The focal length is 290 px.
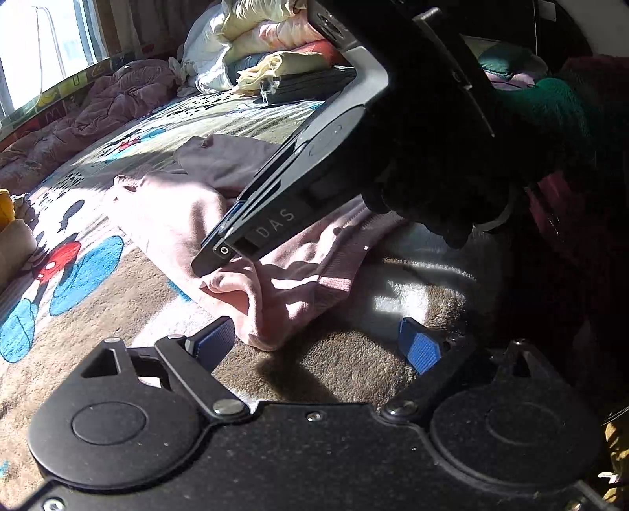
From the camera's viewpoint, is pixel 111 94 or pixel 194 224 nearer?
pixel 194 224

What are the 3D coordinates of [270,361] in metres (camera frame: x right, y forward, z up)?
(-0.025, 0.153, -0.059)

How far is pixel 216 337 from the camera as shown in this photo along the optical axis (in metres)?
0.117

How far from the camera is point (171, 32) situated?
1.281 m

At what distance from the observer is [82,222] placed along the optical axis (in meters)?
0.326

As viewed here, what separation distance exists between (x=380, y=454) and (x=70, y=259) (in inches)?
14.75

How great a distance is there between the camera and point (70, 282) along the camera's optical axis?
224mm

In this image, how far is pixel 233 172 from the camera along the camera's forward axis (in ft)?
0.975

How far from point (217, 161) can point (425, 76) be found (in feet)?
0.906

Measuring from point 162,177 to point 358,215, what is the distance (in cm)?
23.3

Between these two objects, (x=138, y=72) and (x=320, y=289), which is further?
(x=138, y=72)

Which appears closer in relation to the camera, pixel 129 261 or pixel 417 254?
pixel 417 254

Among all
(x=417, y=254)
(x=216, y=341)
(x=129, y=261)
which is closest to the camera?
(x=216, y=341)

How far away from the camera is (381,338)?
0.525 feet

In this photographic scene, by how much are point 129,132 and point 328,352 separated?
1058 mm

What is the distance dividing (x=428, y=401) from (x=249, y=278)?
0.130 meters

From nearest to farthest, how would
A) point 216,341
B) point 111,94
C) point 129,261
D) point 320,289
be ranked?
1. point 216,341
2. point 320,289
3. point 129,261
4. point 111,94

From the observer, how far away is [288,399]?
135 mm

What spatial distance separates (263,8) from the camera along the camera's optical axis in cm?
67.3

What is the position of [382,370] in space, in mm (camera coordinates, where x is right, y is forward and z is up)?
(35, 145, -62)

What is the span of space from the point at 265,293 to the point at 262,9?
3.135 feet

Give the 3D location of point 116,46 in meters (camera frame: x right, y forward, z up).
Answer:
(-1.188, 1.099, 1.231)

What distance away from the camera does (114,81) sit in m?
1.094
